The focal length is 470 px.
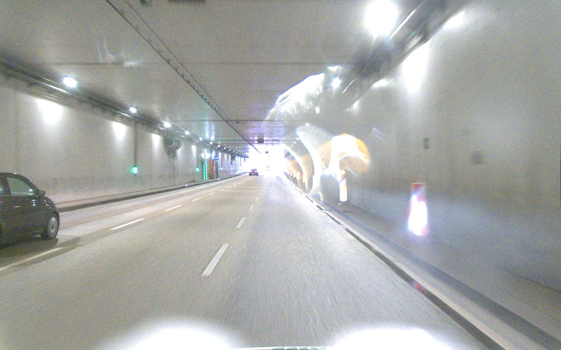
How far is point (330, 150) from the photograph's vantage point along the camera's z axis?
2922 centimetres

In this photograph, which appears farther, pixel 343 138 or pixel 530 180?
pixel 343 138

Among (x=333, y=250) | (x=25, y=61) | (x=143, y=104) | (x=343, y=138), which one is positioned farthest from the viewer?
(x=143, y=104)

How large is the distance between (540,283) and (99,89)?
20.5 metres

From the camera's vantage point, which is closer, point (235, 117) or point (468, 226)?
point (468, 226)

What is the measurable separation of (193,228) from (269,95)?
12.7 meters

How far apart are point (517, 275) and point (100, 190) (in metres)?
22.0

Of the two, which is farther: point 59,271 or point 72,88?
point 72,88

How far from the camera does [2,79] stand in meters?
15.7

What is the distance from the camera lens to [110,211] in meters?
17.2

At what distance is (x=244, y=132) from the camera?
4695 cm

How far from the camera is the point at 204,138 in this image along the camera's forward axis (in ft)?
183

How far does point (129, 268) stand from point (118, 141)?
21.5m

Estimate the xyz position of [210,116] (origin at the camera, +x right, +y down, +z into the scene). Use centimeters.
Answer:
(-527, -374, 3322)

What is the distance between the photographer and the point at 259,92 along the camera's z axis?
23.1 metres

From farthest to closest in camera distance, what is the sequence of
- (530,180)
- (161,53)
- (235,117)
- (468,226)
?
(235,117)
(161,53)
(468,226)
(530,180)

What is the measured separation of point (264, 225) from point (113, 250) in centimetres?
535

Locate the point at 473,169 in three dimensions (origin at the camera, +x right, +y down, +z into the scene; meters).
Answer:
(3.28, -0.04, 8.22)

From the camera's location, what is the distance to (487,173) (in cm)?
765

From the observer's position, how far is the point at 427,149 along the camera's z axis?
10.7 metres

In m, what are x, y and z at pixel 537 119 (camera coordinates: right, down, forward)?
(3.32, -0.66, 6.19)

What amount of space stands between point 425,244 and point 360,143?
33.1ft

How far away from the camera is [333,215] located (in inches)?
667
